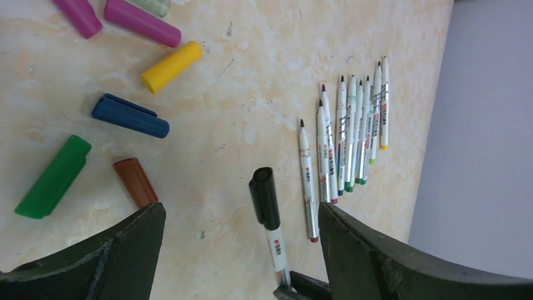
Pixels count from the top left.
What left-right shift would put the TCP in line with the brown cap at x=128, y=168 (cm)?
5.9 to the left
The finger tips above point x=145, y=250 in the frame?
yes
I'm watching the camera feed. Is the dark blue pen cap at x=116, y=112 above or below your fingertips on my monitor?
above
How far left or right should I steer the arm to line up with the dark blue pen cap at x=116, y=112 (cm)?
6.2 to the left
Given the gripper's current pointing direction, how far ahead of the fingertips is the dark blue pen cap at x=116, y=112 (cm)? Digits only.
3.7
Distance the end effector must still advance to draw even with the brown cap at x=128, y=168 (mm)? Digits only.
22
